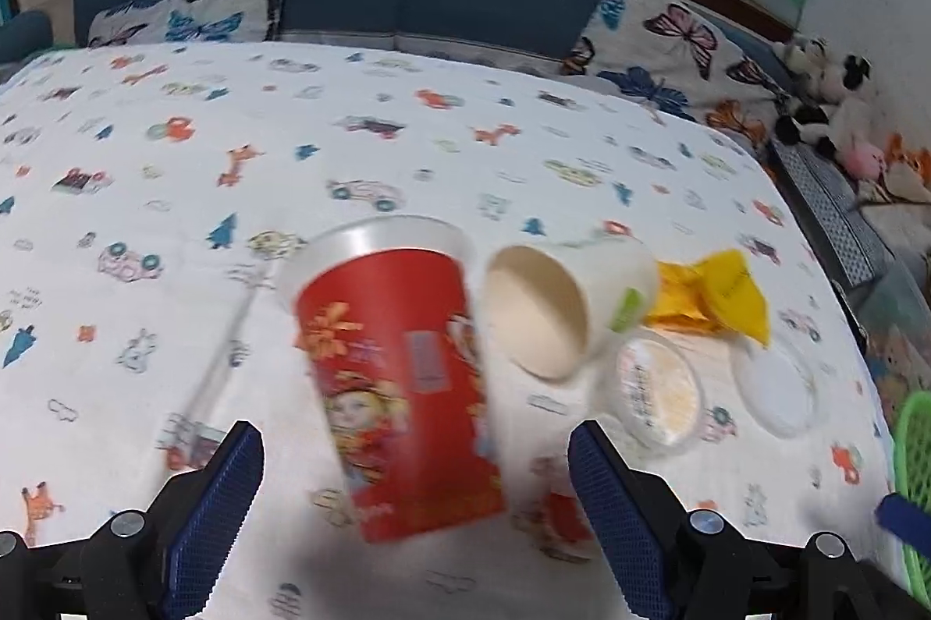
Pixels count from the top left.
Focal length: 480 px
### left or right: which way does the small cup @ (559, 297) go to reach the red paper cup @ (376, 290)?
Left

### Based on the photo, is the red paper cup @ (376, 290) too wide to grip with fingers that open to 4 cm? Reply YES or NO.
YES

